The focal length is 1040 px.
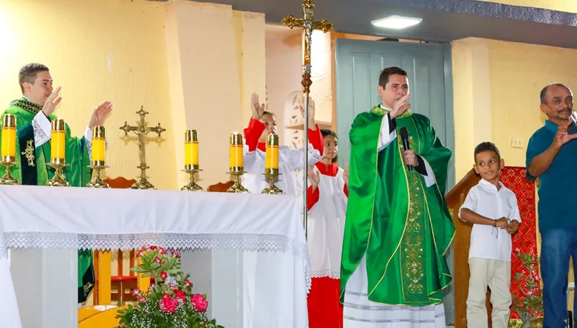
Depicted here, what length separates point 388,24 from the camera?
33.5 ft

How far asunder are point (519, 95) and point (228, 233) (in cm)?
580

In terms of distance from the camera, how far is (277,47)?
14.3 meters

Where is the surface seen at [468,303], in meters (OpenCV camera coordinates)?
(1.21, 0.94, 6.99)

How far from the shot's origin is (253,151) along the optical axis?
8390 mm

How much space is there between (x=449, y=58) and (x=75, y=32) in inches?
163

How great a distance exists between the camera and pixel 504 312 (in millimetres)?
7028

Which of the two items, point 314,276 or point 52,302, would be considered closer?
point 52,302

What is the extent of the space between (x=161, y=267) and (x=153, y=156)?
3.02 meters

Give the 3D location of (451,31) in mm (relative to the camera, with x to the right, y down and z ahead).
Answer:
(1656, -1345, 10568)

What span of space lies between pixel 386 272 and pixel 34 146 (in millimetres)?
2546

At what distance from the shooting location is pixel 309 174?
8477mm

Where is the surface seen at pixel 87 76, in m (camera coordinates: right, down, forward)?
(-1.73, -0.75, 8.95)

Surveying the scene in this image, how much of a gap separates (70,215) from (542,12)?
6096 mm

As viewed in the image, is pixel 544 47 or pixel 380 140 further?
pixel 544 47

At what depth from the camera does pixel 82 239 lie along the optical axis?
6.14 meters

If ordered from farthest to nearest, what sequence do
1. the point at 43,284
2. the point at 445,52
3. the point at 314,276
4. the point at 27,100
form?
the point at 445,52 → the point at 314,276 → the point at 27,100 → the point at 43,284

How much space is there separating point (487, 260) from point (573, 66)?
5177mm

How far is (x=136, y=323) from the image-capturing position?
6.10 meters

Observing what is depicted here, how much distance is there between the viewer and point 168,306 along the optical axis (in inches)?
237

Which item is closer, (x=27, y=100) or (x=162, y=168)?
(x=27, y=100)

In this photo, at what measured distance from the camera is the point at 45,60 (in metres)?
8.77

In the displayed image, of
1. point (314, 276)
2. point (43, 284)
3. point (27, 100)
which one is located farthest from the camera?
point (314, 276)
